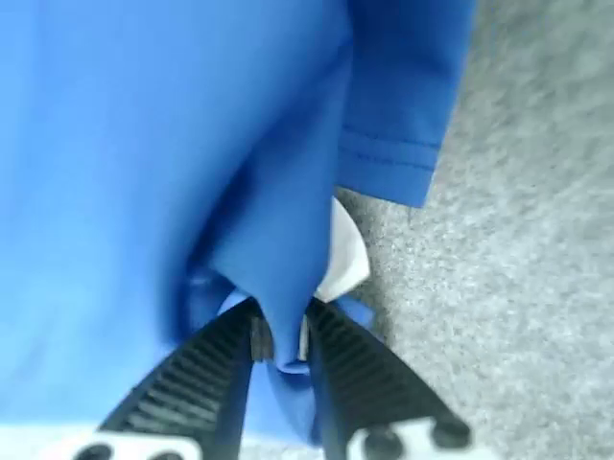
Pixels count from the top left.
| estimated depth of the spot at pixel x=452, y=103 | 14.1 cm |
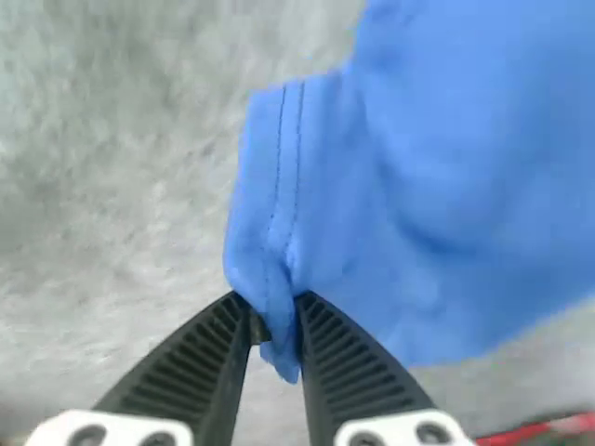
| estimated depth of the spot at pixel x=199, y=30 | 19.4 cm |
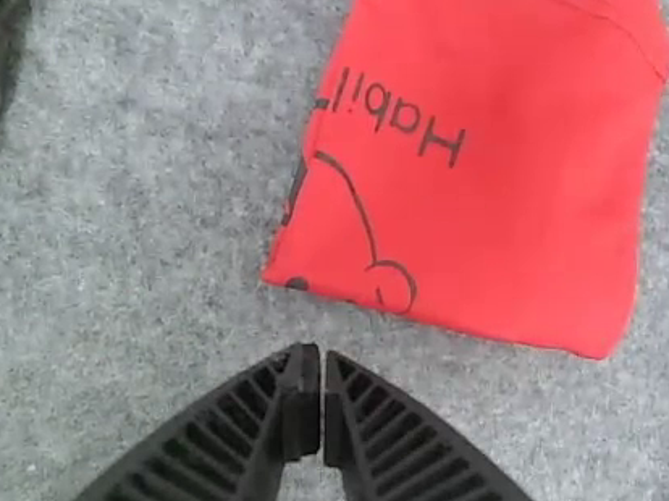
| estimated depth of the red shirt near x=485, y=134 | 29.3 cm |
